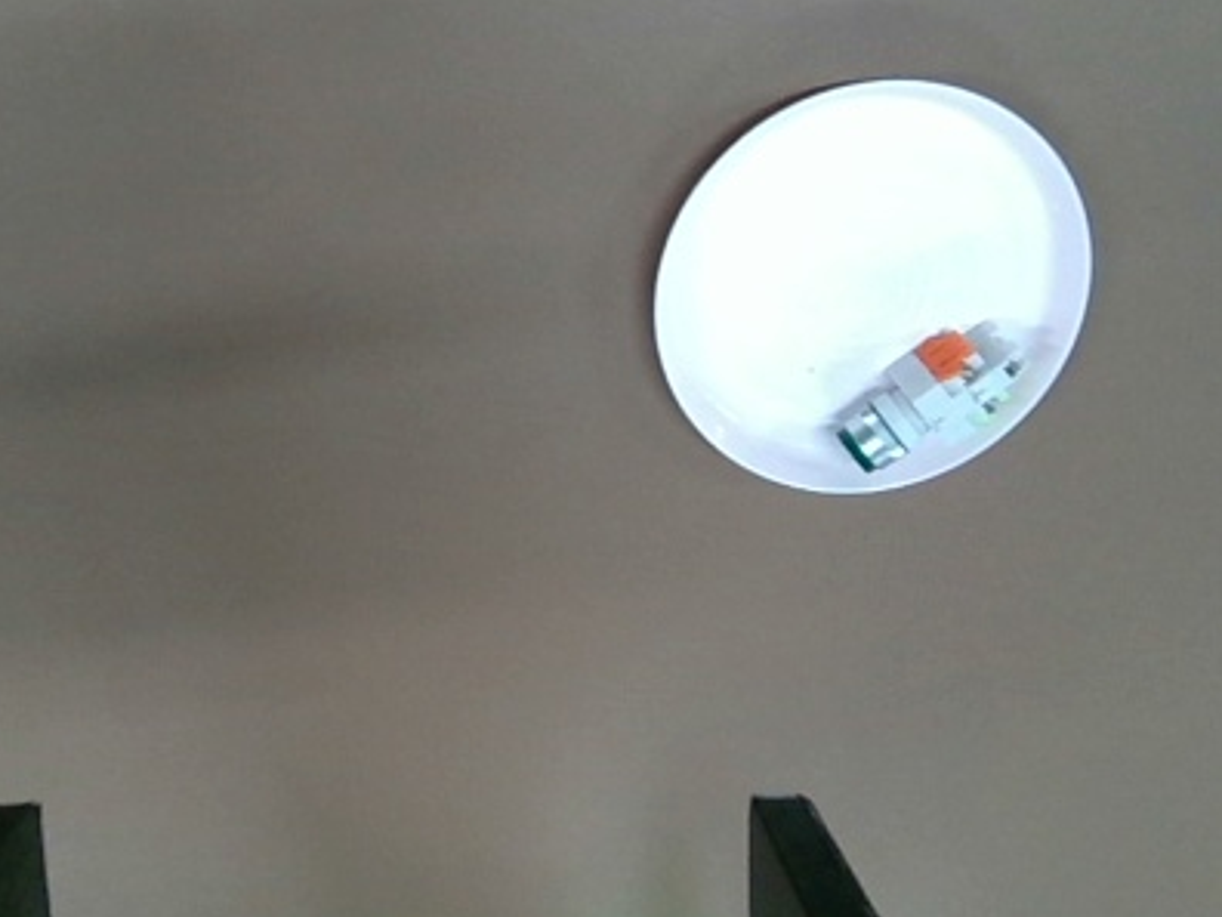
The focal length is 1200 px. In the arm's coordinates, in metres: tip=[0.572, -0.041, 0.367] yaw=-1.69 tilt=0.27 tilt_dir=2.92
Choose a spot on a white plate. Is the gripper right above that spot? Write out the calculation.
White plate: at (884, 214)
Going straight down, the gripper lands at: (463, 197)
Gap right in the image ≈ 0.179 m
Gap up in the image ≈ -0.009 m
Image right, in the arm's axes = (cos(yaw), sin(yaw)) = (cos(-1.69), sin(-1.69)) = (-0.119, -0.993)
Image up, in the arm's axes = (-sin(yaw), cos(yaw)) = (0.993, -0.119)
Move = gap right * image right + gap up * image up = 0.179 * (-0.119, -0.993) + (-0.009) * (0.993, -0.119) = (-0.030, -0.177) m
New position = tip + move = (0.572, -0.041) + (-0.030, -0.177) = (0.542, -0.218) m
Length of the move = sqrt((-0.030)^2 + (-0.177)^2) = 0.180 m
Lined up (within 0.02 m)? 0.180 >= 0.02, so no
